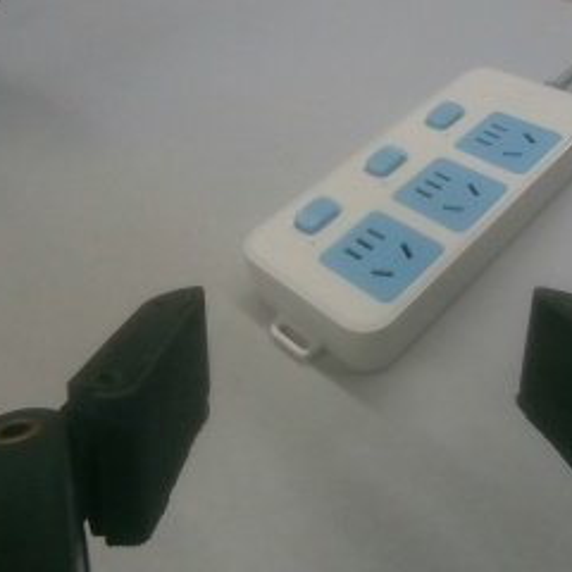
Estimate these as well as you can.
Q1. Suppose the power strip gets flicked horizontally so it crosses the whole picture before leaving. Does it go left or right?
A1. left

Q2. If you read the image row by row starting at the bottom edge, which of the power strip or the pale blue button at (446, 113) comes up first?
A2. the power strip

